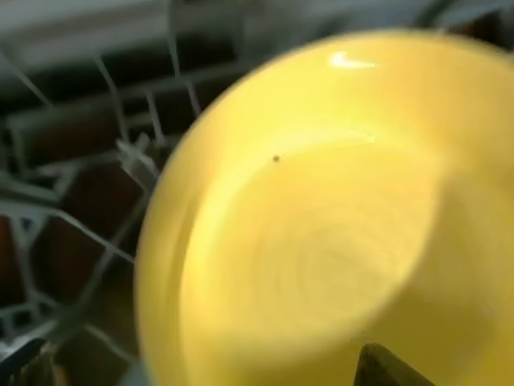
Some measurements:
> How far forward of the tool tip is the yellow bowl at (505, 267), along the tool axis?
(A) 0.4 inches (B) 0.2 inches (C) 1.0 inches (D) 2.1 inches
D
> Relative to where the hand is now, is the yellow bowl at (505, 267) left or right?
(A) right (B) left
A
